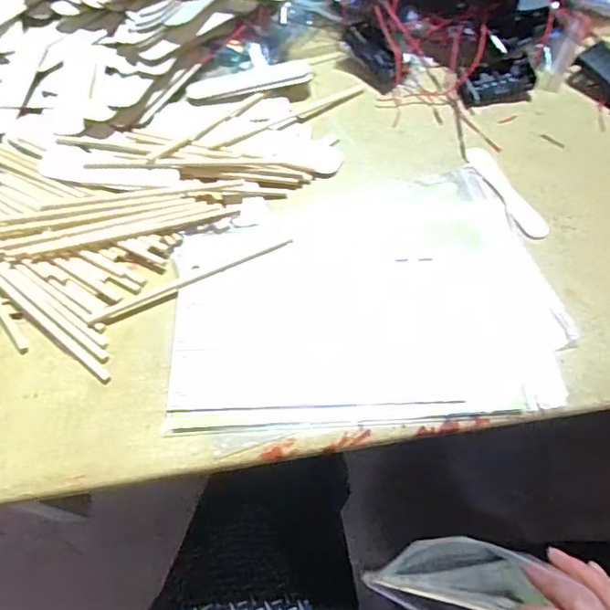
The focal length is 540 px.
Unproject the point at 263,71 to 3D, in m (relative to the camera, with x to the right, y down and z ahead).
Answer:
(-0.036, -0.203, 0.465)

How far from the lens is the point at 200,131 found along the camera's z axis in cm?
42.9

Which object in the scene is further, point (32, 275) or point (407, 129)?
point (407, 129)

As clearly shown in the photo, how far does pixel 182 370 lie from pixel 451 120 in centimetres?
29.5

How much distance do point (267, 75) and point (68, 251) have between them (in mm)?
227

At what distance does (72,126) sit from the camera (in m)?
0.430

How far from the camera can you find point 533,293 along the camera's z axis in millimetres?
360

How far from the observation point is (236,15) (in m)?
0.462

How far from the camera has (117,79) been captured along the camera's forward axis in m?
0.448

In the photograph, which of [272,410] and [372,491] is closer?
[272,410]

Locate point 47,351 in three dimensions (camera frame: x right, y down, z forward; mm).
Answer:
(-169, 30, 350)

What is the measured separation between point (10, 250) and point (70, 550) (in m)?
0.801

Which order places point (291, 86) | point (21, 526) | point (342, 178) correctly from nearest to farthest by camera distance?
point (342, 178), point (291, 86), point (21, 526)

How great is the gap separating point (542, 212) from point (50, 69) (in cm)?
42.1

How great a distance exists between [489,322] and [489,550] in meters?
0.143

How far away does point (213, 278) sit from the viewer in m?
0.370

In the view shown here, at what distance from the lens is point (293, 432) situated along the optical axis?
1.052ft

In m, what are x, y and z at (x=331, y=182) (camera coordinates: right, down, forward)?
(0.020, -0.094, 0.412)

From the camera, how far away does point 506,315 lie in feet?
1.145

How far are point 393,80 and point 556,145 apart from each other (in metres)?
0.141

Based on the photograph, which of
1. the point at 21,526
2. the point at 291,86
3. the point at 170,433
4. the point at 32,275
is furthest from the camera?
the point at 21,526

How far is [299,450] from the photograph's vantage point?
31.8cm

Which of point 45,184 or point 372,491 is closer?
point 45,184
